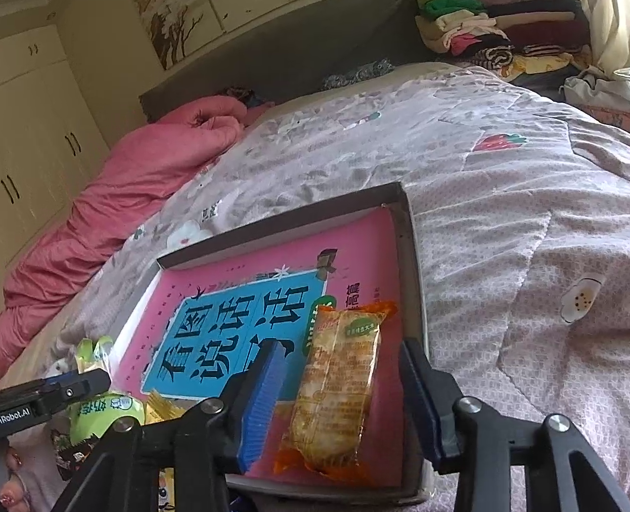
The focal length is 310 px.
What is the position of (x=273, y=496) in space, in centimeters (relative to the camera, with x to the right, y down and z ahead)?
(-2.4, 11.7, 11.8)

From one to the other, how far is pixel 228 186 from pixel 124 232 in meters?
0.351

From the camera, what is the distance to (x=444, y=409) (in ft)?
0.231

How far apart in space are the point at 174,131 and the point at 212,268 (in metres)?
0.640

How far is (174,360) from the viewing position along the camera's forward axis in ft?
0.785

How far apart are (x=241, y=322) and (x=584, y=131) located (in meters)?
0.451

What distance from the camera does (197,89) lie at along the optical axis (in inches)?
76.39

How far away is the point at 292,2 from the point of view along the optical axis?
1630mm

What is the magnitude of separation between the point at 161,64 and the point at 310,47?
4.226 feet

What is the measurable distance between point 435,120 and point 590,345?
46.7 centimetres

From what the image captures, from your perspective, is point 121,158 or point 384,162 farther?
point 121,158

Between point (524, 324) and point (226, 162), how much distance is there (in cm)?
78.4

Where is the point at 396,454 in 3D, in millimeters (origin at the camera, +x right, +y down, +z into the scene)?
(31, 80, 104)

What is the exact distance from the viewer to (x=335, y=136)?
601 millimetres

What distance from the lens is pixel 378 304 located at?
18.0 centimetres

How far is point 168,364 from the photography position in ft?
0.788

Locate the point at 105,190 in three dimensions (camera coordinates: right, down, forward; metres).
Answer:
(-0.550, -0.171, 0.665)

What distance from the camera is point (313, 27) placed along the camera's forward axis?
62.61 inches

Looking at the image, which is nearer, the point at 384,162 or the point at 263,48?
the point at 384,162

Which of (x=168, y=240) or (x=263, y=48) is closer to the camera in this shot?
(x=168, y=240)

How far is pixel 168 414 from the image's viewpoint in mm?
111

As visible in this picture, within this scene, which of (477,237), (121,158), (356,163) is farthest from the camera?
(121,158)

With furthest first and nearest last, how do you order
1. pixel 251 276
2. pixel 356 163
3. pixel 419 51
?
pixel 419 51
pixel 356 163
pixel 251 276
